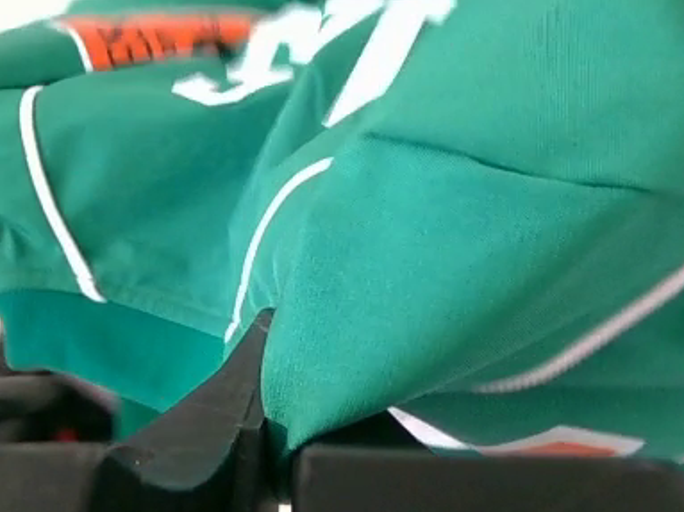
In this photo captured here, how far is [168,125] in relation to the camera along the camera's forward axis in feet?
0.80

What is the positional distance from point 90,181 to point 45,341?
0.203 feet

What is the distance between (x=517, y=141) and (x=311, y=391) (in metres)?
0.06

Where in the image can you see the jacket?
(540, 172)

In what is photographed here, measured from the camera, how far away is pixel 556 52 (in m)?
0.13

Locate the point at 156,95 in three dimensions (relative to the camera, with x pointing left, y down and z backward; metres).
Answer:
(0.067, -0.058, -0.251)

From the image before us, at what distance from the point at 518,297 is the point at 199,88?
0.608ft

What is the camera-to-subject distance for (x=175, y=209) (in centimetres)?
24.8

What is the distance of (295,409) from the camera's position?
0.09 meters

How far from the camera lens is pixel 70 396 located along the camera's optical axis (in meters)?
0.55

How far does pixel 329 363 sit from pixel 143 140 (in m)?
0.17

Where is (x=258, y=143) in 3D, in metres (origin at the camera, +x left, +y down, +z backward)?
(0.031, -0.041, -0.253)

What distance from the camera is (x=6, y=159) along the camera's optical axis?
23.8 centimetres

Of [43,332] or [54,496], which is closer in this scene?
[54,496]

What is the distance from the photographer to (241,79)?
0.874 feet

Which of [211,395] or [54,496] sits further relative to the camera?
[211,395]

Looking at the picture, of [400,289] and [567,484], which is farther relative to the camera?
[400,289]

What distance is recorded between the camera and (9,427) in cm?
50.6
